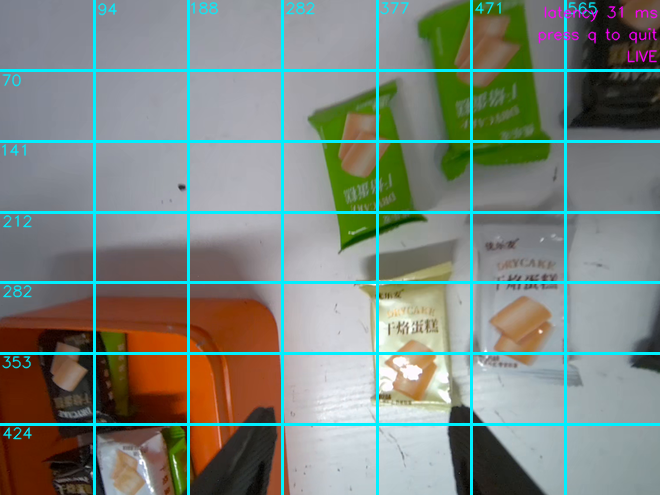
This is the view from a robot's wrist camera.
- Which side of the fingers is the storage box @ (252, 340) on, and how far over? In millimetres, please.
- 64 millimeters left
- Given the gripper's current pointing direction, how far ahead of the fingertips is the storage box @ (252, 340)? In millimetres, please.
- Approx. 71 millimeters
